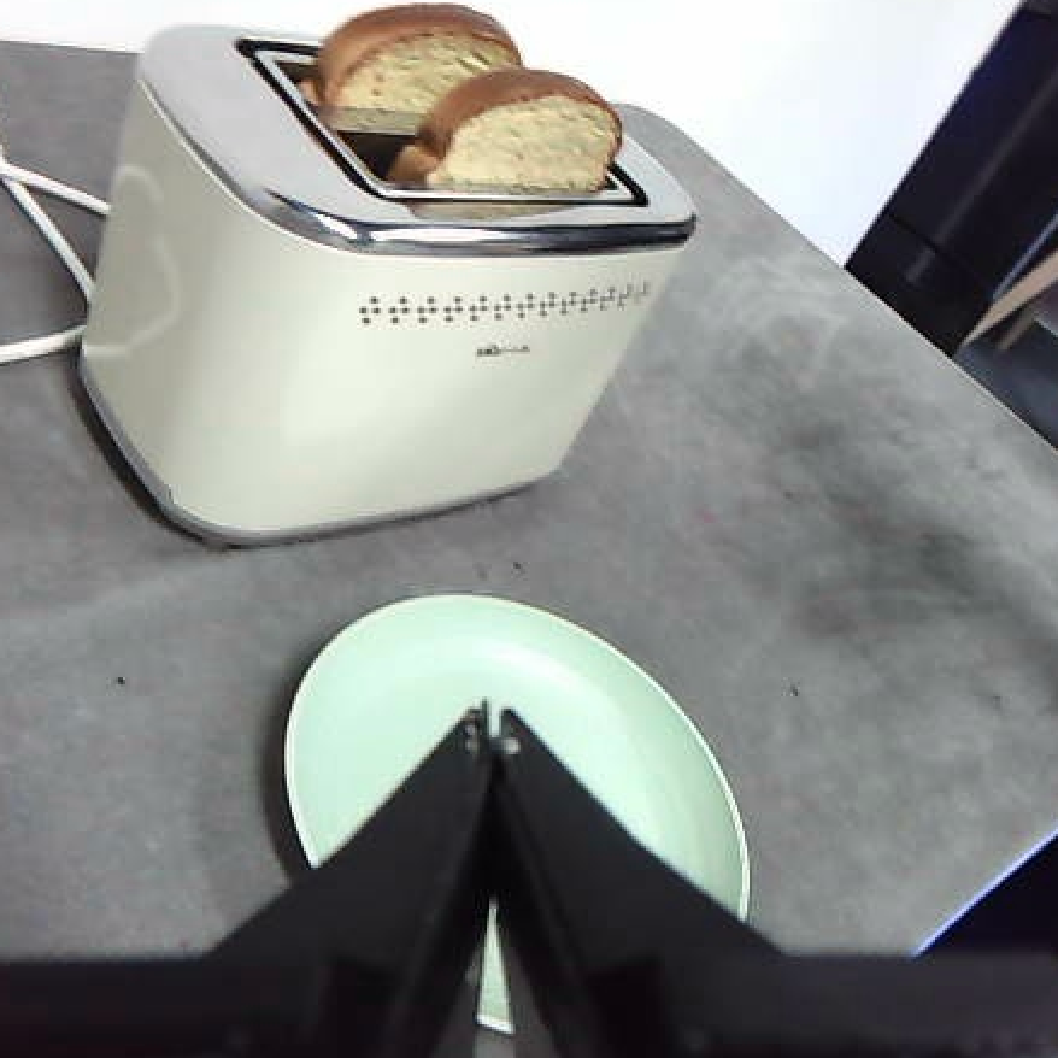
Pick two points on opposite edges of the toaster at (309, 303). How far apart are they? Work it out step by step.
True span: about 24.5 cm
Endpoints: (104, 240), (601, 393)
Span in the image = sqrt((601 - 104)^2 + (393 - 240)^2) = 520 px
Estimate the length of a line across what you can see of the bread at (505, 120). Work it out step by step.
True span: about 4.6 cm
Endpoints: (503, 189), (508, 71)
Span in the image = sqrt((508 - 503)^2 + (189 - 71)^2) = 118 px
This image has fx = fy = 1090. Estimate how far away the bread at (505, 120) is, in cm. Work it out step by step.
Depth = focal length * true span / span in the image = 1090 * 4.6 / 118 = 42.5 cm
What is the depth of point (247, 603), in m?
0.484
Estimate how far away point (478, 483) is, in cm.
55.9
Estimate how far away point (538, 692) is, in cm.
49.8
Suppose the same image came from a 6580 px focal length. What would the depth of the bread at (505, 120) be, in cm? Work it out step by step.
Depth = focal length * true span / span in the image = 6580 * 4.6 / 118 = 256.5 cm
